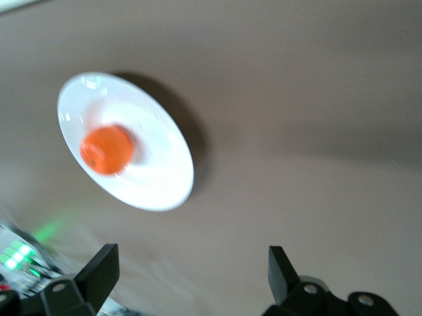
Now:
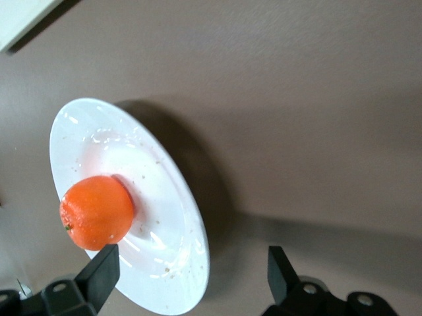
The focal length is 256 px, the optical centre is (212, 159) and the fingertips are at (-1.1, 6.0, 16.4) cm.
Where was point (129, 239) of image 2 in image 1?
[130, 166]
